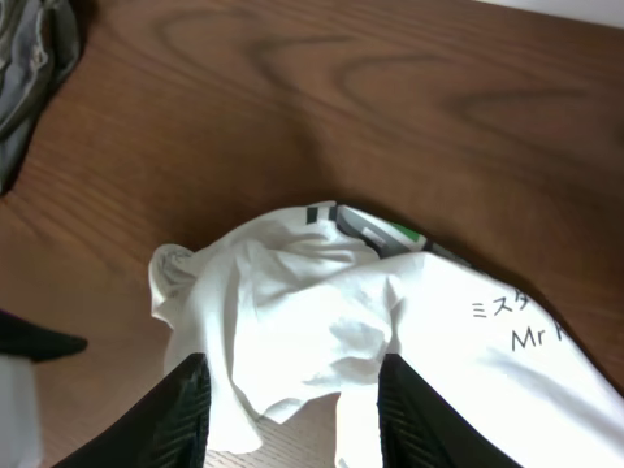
fingertips to the white cloth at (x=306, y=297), forward component along the tool axis only?
0.157 metres

How far is the white cloth displaced sideways from the gripper fingers?
0.006 metres right

